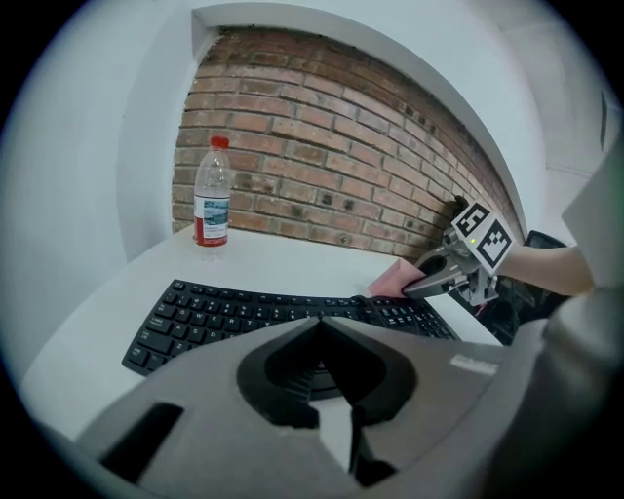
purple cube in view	no
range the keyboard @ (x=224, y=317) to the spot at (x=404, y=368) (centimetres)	16.4
